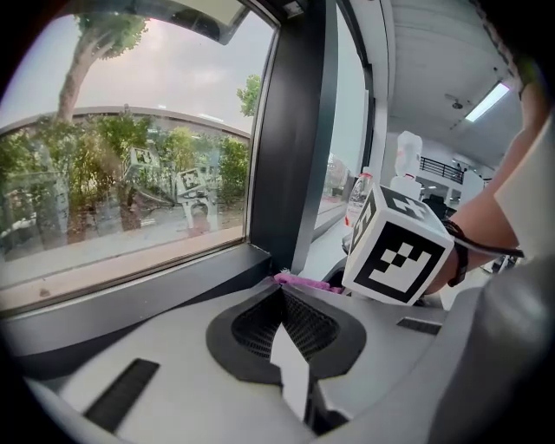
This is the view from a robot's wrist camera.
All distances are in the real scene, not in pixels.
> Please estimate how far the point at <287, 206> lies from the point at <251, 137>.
~16.4 cm
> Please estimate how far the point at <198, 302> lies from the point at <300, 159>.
~24.9 cm
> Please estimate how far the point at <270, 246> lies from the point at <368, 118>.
~210.3 cm
